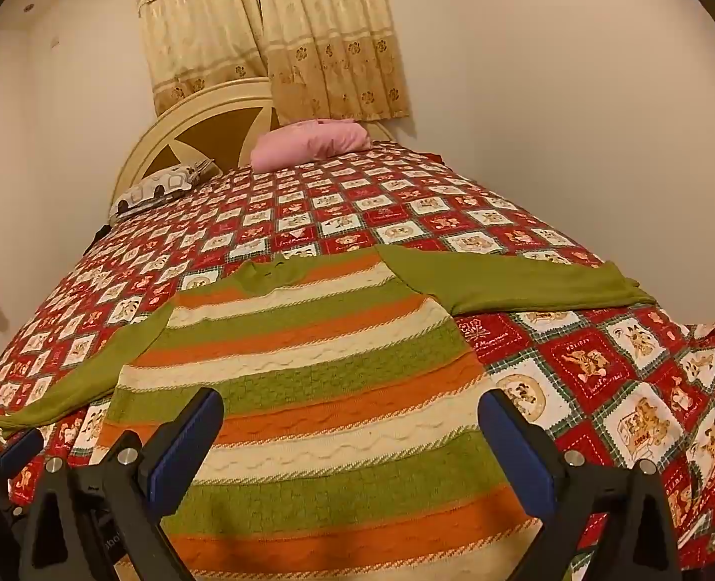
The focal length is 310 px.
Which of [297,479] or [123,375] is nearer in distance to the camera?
[297,479]

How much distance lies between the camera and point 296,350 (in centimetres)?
31.5

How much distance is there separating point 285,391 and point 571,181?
153.9cm

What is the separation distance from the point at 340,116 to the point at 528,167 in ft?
3.566

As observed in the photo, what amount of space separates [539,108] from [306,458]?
1.713 meters

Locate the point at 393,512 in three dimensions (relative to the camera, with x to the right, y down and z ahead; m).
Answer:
(0.025, 0.145, 0.163)

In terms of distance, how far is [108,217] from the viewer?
149.0 cm

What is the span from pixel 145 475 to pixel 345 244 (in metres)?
0.485

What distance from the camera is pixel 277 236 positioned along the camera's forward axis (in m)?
0.595

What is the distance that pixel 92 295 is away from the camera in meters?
0.564

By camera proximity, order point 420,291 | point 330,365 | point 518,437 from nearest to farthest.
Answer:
point 518,437 < point 330,365 < point 420,291

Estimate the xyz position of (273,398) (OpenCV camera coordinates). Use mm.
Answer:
(-76, 98, 260)

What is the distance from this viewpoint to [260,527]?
15.9 cm

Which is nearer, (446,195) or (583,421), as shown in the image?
(583,421)

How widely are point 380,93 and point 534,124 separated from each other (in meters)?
0.876

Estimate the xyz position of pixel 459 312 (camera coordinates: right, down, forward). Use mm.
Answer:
(111, 24, 320)

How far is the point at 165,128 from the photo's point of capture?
1.352 meters

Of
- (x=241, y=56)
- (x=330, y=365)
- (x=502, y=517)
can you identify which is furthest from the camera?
(x=241, y=56)

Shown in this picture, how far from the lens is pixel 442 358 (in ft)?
0.872

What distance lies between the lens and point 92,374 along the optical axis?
0.318 m

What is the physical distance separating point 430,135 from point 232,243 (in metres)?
1.631

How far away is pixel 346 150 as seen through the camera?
123.4 cm
